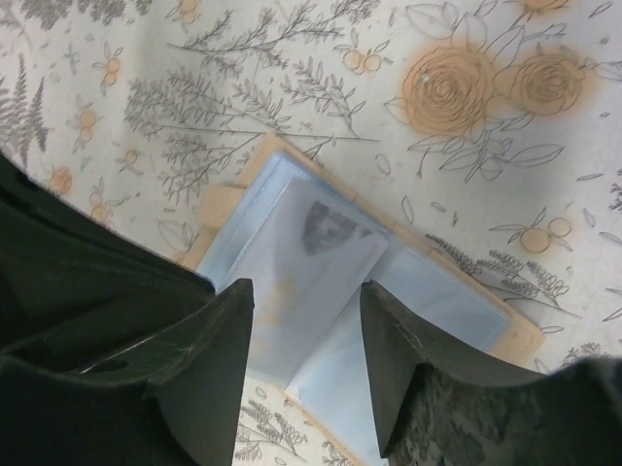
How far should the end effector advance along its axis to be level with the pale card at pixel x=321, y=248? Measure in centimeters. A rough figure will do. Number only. 3
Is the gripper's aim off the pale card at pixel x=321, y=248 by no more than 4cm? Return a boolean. True
